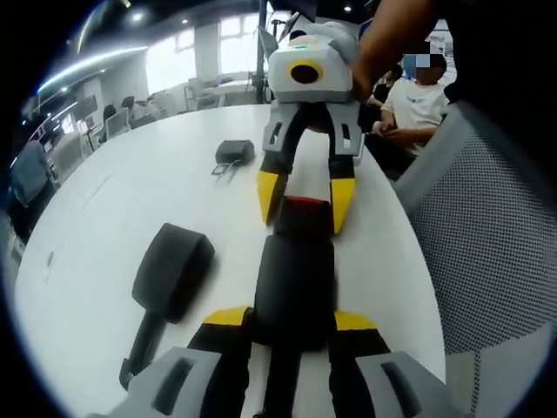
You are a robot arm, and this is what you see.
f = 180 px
**Question:** How much deeper does the spot at pixel (375, 188) sit in the image than the spot at pixel (344, 236)?
**Answer:** approx. 5.7 centimetres

**Question:** Please tell me whether the spot at pixel (157, 89) or the spot at pixel (205, 104) is farther from the camera.
**Answer:** the spot at pixel (157, 89)

**Question:** Verify: the spot at pixel (432, 160) has smaller depth from the camera than the spot at pixel (281, 255).
**Answer:** no

**Question:** How far away does the spot at pixel (269, 310) sit from the point where this was shot?
**Answer:** approx. 10.5 centimetres

